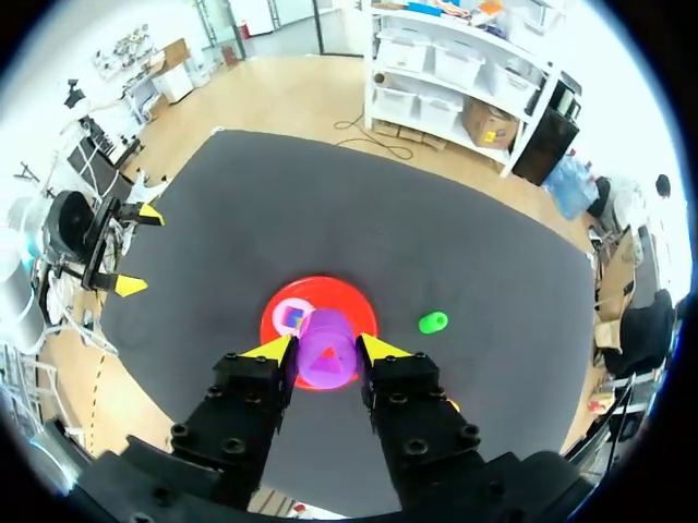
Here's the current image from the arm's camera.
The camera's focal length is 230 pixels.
(1) The spot at (481, 244) — depth in centimeters? Reply in plain English.
Solution: The spot at (481, 244) is at a depth of 36.2 centimetres.
(2) Looking at this photo, what's the depth of the spot at (386, 74) in centimeters? Reply in plain English.
Solution: The spot at (386, 74) lies at roughly 108.1 centimetres from the camera.
(3) Which is the far one, the spot at (203, 216) or the spot at (332, 368)? Reply in plain English.
Solution: Of the spot at (203, 216) and the spot at (332, 368), the one with the larger depth is the spot at (203, 216).
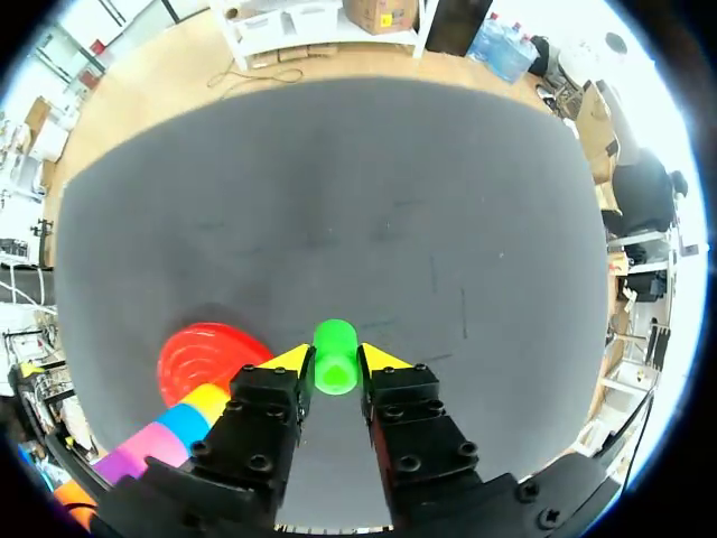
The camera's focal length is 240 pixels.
(4) The spot at (268, 194) — depth in centimeters? Reply in plain English.
Solution: The spot at (268, 194) is at a depth of 23.0 centimetres.
(5) Looking at this photo, what's the depth of the spot at (493, 387) in centimeters? Reply in plain English.
Solution: The spot at (493, 387) lies at roughly 21.6 centimetres from the camera.
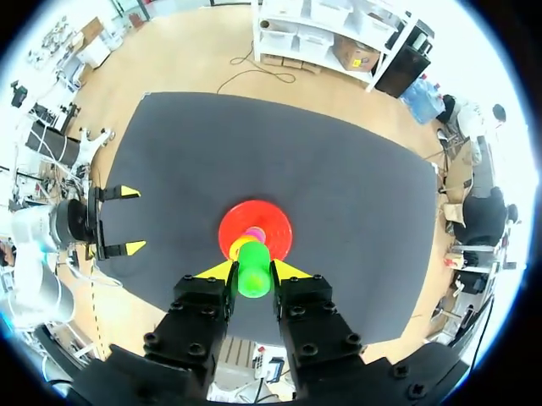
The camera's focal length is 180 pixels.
(6) The spot at (128, 181) — depth in centimeters? Reply in plain English.
Solution: The spot at (128, 181) is at a depth of 44.0 centimetres.
(7) Looking at this photo, what's the depth of the spot at (300, 51) in centimeters? Reply in plain English.
Solution: The spot at (300, 51) lies at roughly 109.3 centimetres from the camera.
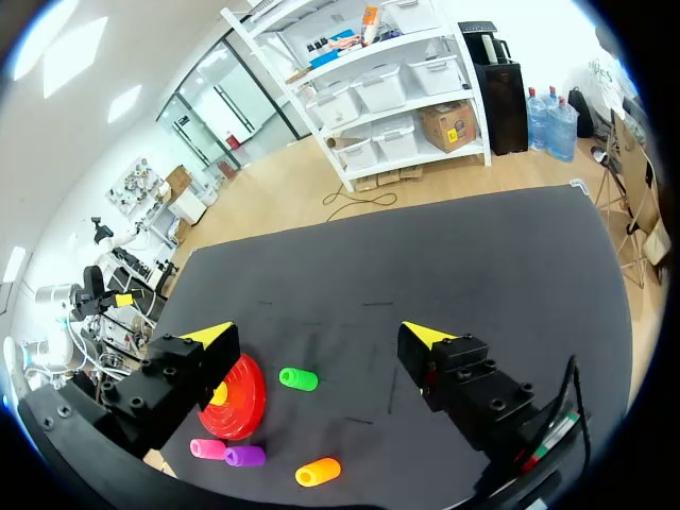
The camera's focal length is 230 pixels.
(8) The spot at (153, 319) — depth in centimeters? Reply in plain English.
Solution: The spot at (153, 319) is at a depth of 152.3 centimetres.
(9) Looking at this photo, what's the depth of the spot at (474, 128) in centimeters? Reply in plain English.
Solution: The spot at (474, 128) lies at roughly 104.7 centimetres from the camera.
